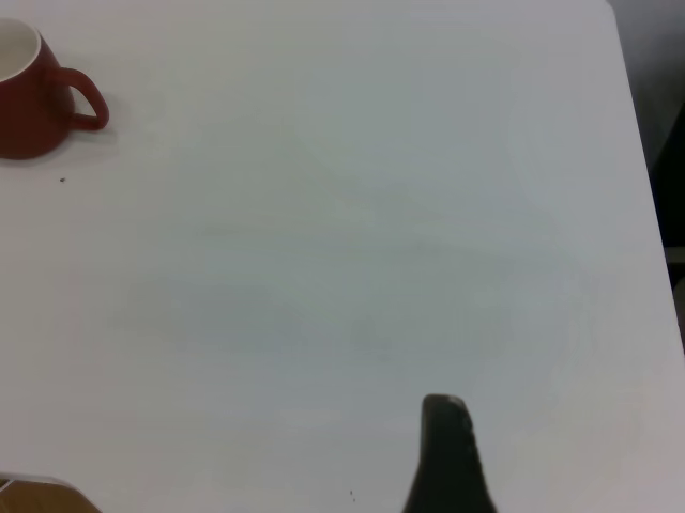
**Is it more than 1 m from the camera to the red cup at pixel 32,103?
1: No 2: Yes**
1: No

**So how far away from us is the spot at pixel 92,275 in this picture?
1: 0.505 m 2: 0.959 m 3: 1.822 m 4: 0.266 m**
1: 0.505 m

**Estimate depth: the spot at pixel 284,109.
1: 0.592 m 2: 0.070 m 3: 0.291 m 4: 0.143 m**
1: 0.592 m

